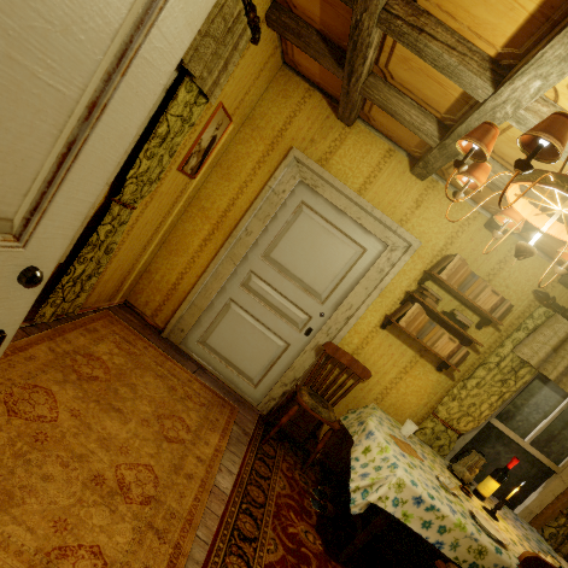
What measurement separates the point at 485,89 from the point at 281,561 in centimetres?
293

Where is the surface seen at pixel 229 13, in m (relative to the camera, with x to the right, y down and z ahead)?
(-0.31, -1.48, 2.25)

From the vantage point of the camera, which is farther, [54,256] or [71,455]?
[71,455]

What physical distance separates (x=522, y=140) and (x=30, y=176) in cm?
161

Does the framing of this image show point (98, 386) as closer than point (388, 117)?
Yes

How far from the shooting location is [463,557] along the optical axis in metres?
2.53

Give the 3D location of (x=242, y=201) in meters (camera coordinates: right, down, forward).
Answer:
(-0.43, -0.81, 3.95)

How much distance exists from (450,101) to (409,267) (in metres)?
1.59

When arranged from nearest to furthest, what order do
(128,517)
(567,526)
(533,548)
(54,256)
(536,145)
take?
(54,256) → (536,145) → (128,517) → (533,548) → (567,526)

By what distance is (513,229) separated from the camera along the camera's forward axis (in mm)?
2122

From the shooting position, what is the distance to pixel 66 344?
2790 millimetres

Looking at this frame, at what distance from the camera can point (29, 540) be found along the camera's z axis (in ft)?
4.78

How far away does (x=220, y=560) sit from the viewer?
203 centimetres

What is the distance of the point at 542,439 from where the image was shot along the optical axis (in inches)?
154

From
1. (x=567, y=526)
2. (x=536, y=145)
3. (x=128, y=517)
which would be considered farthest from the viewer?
(x=567, y=526)

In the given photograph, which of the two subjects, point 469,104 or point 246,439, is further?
point 246,439

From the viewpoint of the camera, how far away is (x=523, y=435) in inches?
155

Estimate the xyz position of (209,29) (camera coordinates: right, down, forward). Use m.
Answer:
(-0.42, -1.39, 2.22)

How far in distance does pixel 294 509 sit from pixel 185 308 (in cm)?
219

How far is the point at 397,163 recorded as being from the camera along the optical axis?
382 cm

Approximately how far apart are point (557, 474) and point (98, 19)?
4.98 m

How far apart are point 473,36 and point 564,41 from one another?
1.86 ft

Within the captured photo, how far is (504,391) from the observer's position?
3.68 metres
